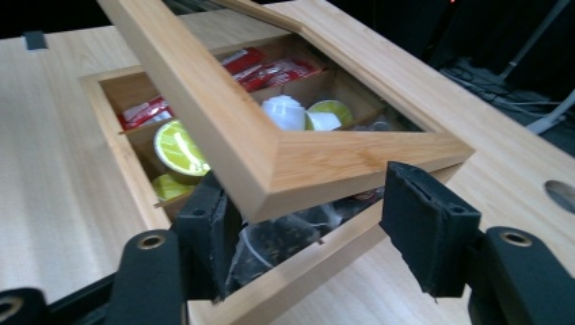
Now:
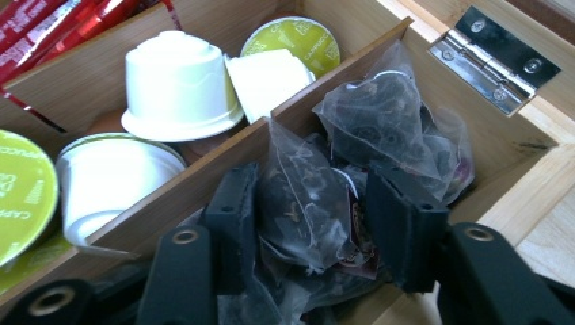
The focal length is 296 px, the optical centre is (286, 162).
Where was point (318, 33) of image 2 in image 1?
[345, 108]
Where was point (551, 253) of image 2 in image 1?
hidden
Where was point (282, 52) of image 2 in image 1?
[330, 113]
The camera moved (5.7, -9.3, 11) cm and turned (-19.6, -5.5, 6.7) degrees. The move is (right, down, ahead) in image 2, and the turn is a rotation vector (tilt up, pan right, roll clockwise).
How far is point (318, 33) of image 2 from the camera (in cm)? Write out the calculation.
In image 1: (345, 108)
Lens distortion: small
Without the rotation = (345, 108) rotated by (19.6, 5.5, -6.7) degrees = (372, -21)
Shift in x = 372 − 318 = 54 px
Pixels from centre = 372 − 286 = 86 px
Depth = (focal length × move right − pixels from centre × move ahead) / shift = (296 × 5.7 − 86 × 11) / 54 = (1687.2 − 946) / 54 = 741.2 / 54 = 13.7 cm
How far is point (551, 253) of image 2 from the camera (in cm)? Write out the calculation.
In image 1: hidden, so can't triangulate
Depth ≈ 15.6 cm
